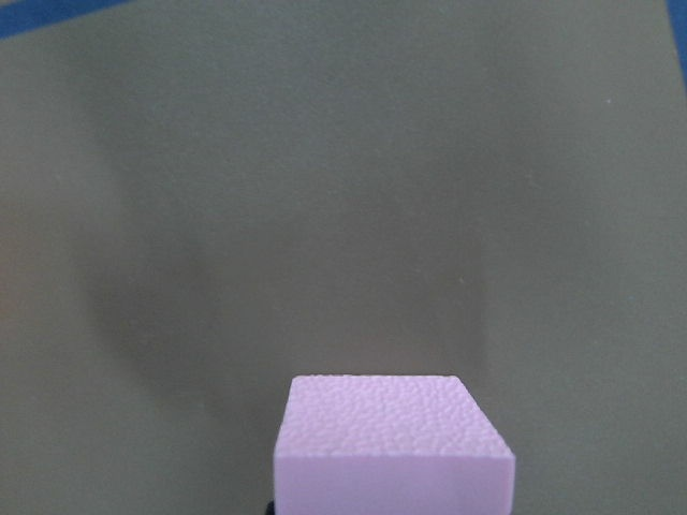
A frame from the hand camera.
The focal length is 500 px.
does the point at x=41, y=207 sit further than 9cm away from the lens Yes
Give me the depth of the point at x=275, y=255. No need to be exact. 18cm
How far away does the point at x=206, y=48 sit from the point where this was shot? No need to be exact. 17cm
